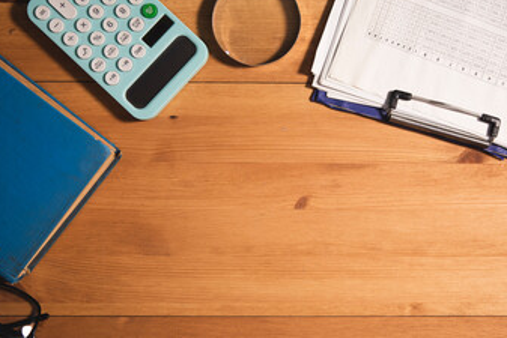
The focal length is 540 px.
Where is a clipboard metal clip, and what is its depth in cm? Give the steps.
Location: (440, 128)
Endpoints: (384, 105), (498, 134)
Apparent span = sqrt((498 - 384)^2 + (134 - 105)^2) = 118 px
Real span ≈ 10.5 cm
Depth = focal length * real span / apparent span = 540 * 10.5 / 118 = 48.1 cm
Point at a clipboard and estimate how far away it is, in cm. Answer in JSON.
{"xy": [385, 117], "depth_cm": 48.3}
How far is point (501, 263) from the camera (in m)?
0.494
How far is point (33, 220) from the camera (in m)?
0.444
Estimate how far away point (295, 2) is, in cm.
48.3
